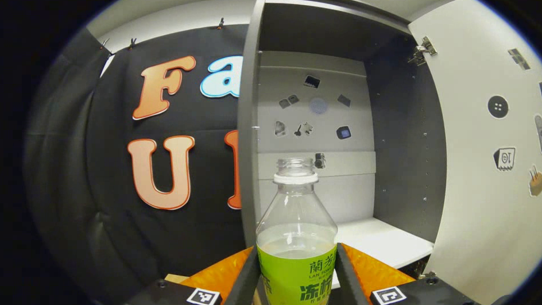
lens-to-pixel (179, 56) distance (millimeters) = 673
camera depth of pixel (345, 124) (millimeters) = 512
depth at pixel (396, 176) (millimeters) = 396
